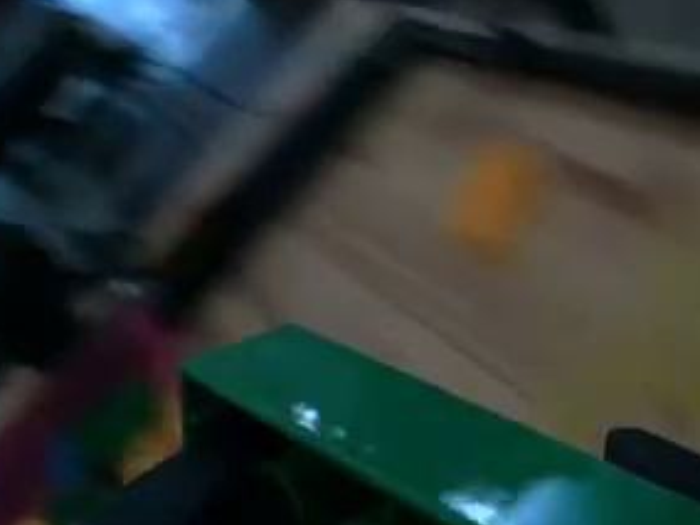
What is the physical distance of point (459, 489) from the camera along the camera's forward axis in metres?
0.07

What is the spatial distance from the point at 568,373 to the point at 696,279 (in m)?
0.07

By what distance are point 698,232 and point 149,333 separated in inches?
13.21

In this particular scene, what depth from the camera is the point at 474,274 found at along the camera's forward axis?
18.35 inches

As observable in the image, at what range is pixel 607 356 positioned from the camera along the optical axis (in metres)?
0.38

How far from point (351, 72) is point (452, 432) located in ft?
2.05

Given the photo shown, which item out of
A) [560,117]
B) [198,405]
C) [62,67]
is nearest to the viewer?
[198,405]

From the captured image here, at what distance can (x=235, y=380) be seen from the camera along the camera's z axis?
9.3 centimetres

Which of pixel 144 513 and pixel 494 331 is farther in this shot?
pixel 494 331

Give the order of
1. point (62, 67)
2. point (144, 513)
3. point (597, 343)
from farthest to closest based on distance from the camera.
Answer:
point (62, 67) > point (597, 343) > point (144, 513)

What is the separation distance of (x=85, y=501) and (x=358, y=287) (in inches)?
8.49

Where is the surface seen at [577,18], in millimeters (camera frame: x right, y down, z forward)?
(163, -173, 580)

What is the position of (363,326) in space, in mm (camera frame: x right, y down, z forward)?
(9, 40, 496)

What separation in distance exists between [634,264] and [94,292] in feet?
1.39

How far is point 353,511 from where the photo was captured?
84 millimetres

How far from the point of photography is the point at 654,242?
40.4cm

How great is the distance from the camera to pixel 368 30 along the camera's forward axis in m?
0.71

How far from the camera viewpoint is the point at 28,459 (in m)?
0.56

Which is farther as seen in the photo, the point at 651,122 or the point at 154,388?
the point at 154,388

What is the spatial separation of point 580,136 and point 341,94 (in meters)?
0.25

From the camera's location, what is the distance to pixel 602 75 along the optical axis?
0.49 metres

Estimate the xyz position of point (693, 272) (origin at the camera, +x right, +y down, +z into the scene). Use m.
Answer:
(0.154, 0.005, 0.355)

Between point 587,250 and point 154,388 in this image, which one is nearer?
point 587,250
